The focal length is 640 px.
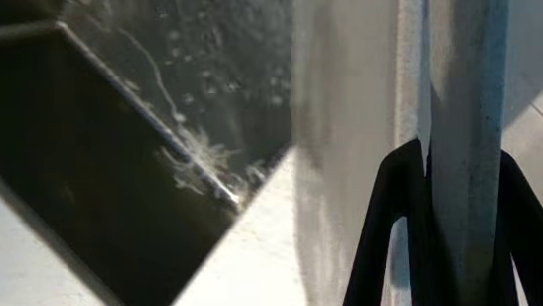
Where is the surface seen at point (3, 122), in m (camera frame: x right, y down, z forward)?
(-0.310, -0.035, 0.825)

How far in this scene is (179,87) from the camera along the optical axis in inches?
33.44

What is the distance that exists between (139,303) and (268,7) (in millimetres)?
350

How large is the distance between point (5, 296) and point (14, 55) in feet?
1.02

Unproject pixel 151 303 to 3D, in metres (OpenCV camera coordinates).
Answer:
(-0.123, 0.159, 0.700)

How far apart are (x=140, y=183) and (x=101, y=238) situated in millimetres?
109

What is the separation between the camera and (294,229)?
18.83 inches

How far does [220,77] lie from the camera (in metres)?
0.81

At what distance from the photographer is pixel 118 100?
89.8cm

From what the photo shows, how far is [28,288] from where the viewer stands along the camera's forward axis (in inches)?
27.73

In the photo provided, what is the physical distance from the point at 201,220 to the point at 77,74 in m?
0.25

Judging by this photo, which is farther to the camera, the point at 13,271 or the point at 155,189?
the point at 155,189

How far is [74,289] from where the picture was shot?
0.67 meters

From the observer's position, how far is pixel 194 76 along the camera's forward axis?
32.65 inches

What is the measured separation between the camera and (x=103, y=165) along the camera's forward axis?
0.83 metres
